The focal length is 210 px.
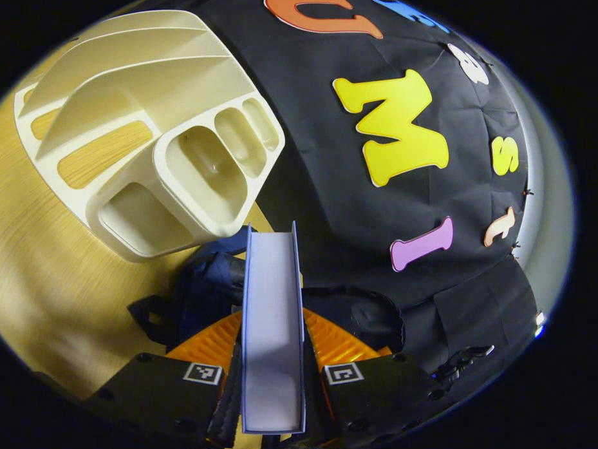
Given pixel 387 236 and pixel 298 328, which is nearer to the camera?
pixel 298 328

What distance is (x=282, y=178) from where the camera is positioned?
51.3 cm

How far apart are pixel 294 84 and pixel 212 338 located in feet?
1.721

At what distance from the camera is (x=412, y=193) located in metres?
0.526

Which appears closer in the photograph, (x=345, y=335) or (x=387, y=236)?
(x=345, y=335)

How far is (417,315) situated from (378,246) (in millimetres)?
427

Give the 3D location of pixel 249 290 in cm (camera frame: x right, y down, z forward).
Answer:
(-3.2, 5.0, 12.5)

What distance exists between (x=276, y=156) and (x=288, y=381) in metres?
0.266

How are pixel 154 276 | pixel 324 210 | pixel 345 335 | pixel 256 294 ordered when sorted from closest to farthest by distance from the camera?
pixel 345 335, pixel 256 294, pixel 154 276, pixel 324 210

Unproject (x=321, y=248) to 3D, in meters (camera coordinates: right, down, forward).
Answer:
(0.076, 0.092, 0.670)

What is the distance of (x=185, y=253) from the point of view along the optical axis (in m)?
0.244

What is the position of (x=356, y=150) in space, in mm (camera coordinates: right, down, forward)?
(153, -217, 484)

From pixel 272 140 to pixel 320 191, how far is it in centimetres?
28.2

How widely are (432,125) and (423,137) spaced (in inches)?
2.29

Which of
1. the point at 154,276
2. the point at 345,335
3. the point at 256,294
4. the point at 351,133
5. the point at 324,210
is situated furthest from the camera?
the point at 324,210

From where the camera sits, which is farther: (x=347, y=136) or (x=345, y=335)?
(x=347, y=136)

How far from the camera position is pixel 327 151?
0.483 metres

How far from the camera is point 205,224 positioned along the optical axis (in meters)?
0.130

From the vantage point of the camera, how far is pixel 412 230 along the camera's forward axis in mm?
567

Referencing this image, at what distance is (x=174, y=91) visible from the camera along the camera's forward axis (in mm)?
195

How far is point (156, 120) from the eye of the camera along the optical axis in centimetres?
22.3

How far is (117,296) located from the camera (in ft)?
0.424

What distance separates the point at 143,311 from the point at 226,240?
0.216 meters
